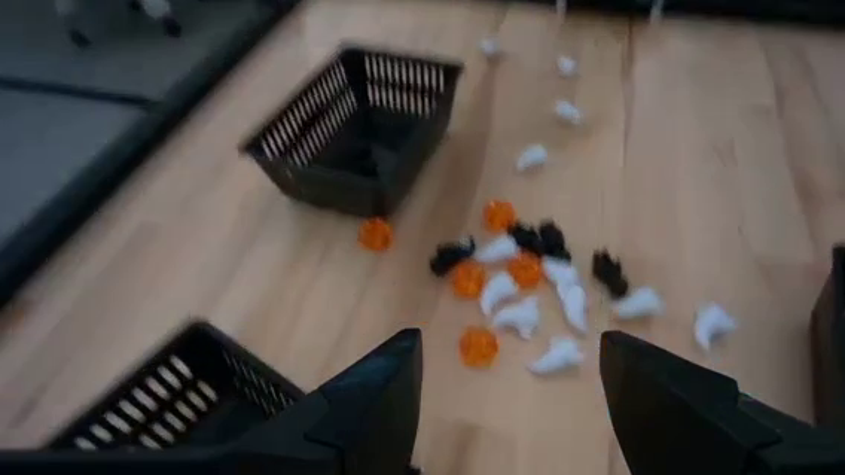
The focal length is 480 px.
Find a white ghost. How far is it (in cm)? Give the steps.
Pixel: (516, 317)
Endpoints: (503, 308), (539, 321)
Apparent size = sqrt((539 - 503)^2 + (321 - 308)^2) = 38 px
Actual size: about 2.4 cm
Distance = focal length * actual size / apparent size = 480 * 2.4 / 38 = 30.3 cm
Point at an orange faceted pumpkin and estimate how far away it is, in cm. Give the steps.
Pixel: (478, 341)
Endpoints: (479, 328), (479, 367)
Apparent size = 367 - 328 = 39 px
Actual size: about 2.4 cm
Distance = focal length * actual size / apparent size = 480 * 2.4 / 39 = 29.5 cm
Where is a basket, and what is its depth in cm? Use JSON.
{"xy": [342, 148], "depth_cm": 40.8}
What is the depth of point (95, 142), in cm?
173.8
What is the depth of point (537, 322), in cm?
29.9
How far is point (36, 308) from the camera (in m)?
0.307
